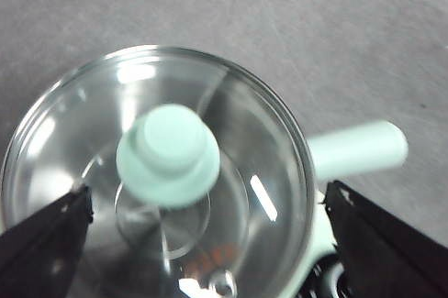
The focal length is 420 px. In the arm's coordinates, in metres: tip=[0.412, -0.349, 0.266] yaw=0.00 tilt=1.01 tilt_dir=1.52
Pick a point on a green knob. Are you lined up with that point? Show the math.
Green knob: pixel (168, 155)
Where the gripper would land if it went straight down: (197, 279)
Offset right in the image ≈ -0.016 m
Offset up in the image ≈ 0.038 m
Image right, in the arm's axes = (cos(yaw), sin(yaw)) = (cos(0.00), sin(0.00)) = (1.000, 0.000)
Image up, in the arm's axes = (-sin(yaw), cos(yaw)) = (0.000, 1.000)
Move = offset right × image right + offset up × image up = -0.016 × (1.000, 0.000) + 0.038 × (0.000, 1.000) = (-0.016, 0.038) m
Goal = tip + move = (0.412, -0.349) + (-0.016, 0.038) = (0.396, -0.311) m
Length of the move = √((-0.016)² + 0.038²) = 0.041 m
Lined up (within 0.02 m)? 0.041 ≥ 0.02, so no
